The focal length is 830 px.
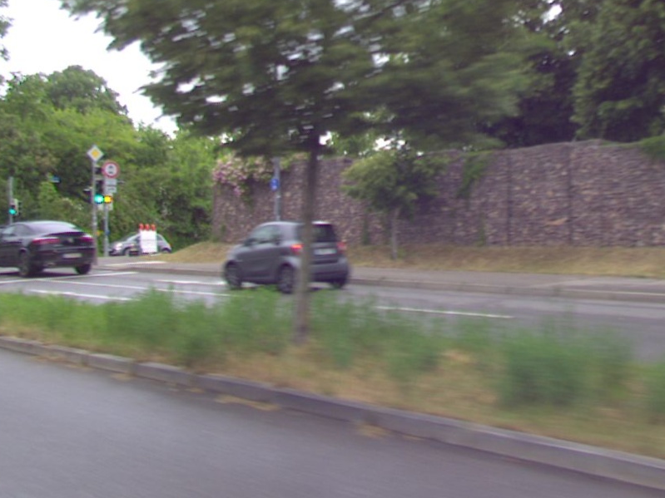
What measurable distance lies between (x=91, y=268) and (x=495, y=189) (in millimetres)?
11895

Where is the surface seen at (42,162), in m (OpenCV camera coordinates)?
(-19.60, -5.87, 60.19)

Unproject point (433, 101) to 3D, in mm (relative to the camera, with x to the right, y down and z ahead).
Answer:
(961, -1355, 7723)

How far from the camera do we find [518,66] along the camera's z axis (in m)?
7.73

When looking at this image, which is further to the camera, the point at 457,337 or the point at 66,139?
the point at 66,139

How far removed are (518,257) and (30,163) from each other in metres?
42.7

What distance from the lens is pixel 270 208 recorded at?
104 feet

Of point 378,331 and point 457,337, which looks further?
point 378,331

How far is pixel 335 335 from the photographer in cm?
936

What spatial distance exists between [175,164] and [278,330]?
163 ft

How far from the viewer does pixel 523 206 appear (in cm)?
2354

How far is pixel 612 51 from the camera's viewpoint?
23676 mm

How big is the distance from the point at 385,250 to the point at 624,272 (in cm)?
913

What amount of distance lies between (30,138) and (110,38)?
53292 mm

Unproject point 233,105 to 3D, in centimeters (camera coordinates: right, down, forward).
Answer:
(-90, -132, 792)

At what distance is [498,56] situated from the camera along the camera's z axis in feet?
24.7

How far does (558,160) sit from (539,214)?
159cm

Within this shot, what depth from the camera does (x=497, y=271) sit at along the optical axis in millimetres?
22751

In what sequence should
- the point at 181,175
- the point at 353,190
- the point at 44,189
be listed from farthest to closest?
the point at 181,175
the point at 44,189
the point at 353,190

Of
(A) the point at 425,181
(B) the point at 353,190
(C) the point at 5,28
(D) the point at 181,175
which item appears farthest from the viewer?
(C) the point at 5,28

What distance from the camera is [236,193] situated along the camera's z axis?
3300cm

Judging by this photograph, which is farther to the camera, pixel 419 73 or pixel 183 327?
pixel 183 327

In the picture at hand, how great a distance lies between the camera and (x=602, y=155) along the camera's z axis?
21804 millimetres
